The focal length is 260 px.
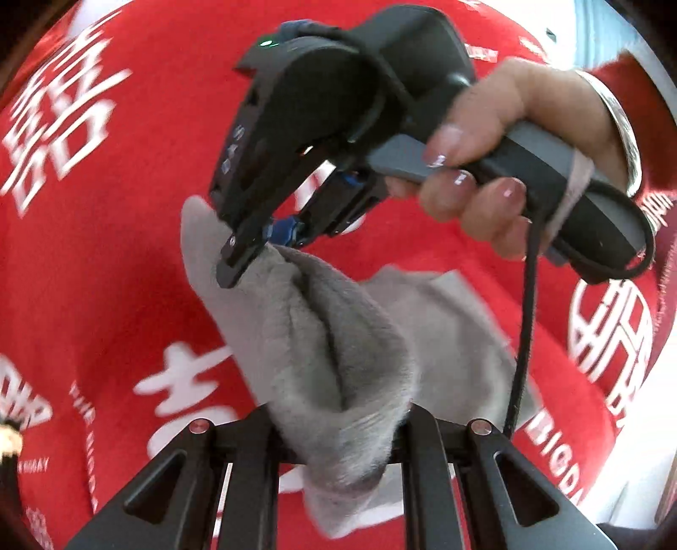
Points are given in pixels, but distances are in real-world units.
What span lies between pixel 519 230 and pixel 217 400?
0.33 metres

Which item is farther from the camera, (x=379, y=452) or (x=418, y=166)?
(x=418, y=166)

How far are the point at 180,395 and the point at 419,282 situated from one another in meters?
0.36

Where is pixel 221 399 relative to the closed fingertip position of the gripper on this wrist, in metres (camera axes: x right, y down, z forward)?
(-0.145, 0.100, 0.143)

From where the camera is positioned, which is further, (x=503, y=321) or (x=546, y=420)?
(x=503, y=321)

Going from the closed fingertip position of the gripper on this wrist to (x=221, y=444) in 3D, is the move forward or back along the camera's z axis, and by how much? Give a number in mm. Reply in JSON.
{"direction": "back", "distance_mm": 65}

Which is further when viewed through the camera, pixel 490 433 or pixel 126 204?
pixel 126 204

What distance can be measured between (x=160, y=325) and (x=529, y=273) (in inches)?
15.81

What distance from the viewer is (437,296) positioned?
0.33 m

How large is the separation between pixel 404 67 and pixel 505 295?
0.40 m

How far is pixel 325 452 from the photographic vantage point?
0.06 meters

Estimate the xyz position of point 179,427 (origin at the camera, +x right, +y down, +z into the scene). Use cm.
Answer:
(-20.1, 17.4, 24.6)

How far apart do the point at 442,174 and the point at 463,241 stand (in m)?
0.41

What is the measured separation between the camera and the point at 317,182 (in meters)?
0.32

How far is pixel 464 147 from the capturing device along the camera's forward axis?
0.08 m

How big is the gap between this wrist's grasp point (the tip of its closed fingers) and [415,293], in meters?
0.23

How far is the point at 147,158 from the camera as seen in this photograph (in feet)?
0.71

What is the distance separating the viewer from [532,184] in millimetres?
71

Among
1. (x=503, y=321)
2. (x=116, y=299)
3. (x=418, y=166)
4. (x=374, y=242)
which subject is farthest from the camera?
(x=374, y=242)

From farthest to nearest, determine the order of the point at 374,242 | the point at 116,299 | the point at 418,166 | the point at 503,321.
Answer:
1. the point at 374,242
2. the point at 503,321
3. the point at 116,299
4. the point at 418,166

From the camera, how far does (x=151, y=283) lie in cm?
27.6

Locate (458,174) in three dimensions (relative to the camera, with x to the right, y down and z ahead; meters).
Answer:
(0.045, -0.043, 0.085)

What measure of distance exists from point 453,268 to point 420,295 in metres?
0.12

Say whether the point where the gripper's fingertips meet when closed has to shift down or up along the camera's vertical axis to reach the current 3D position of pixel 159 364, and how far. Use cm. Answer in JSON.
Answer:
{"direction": "down", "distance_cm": 7.7}

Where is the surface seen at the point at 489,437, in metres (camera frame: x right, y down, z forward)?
(0.045, 0.045, 0.060)

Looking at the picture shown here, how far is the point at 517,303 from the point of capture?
351 millimetres

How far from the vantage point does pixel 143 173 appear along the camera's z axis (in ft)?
0.73
